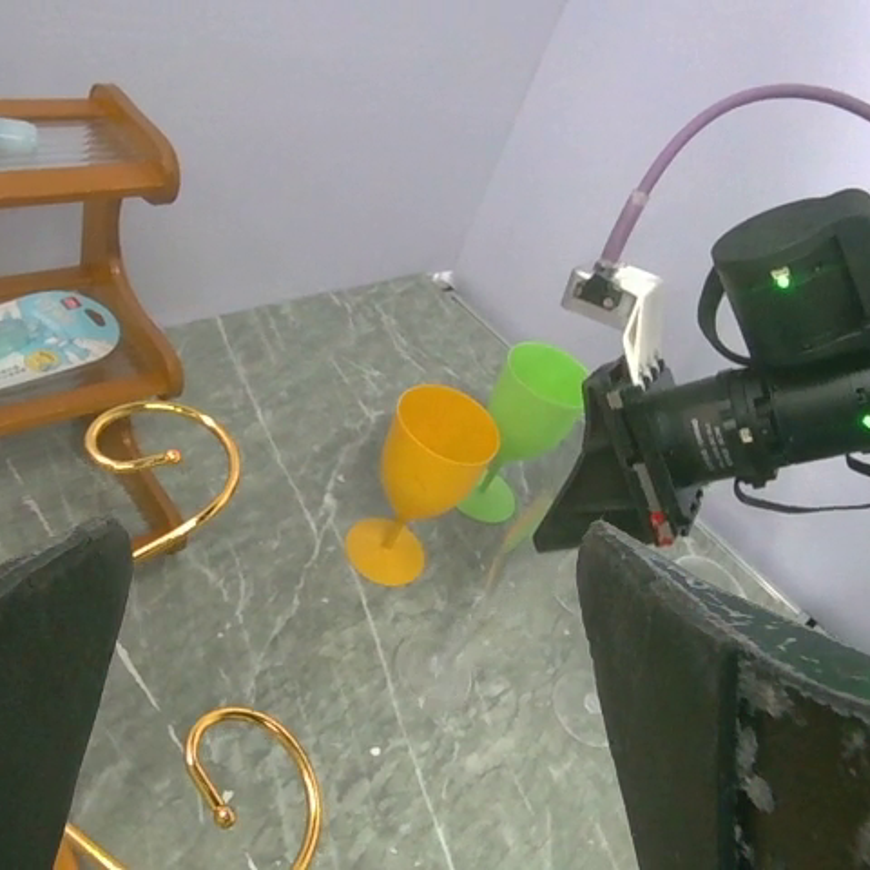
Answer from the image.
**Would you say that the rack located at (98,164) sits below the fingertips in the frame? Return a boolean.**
false

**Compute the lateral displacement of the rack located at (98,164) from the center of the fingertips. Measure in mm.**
left: 166

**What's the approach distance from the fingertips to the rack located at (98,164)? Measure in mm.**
339

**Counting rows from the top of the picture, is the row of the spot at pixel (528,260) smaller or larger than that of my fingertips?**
smaller

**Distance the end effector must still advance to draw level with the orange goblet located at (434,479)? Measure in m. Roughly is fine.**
0.27

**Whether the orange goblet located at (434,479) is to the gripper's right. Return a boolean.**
true

